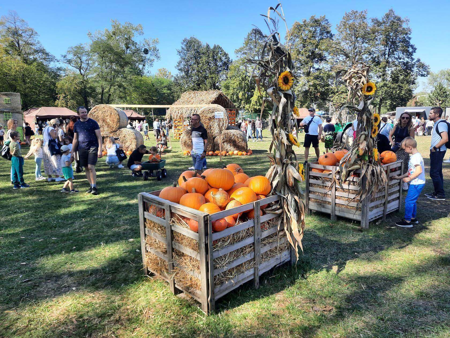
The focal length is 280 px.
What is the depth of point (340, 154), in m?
5.480
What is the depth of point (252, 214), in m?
3.049
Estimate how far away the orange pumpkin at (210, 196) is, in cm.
327.5
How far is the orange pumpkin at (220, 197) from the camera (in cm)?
312.7
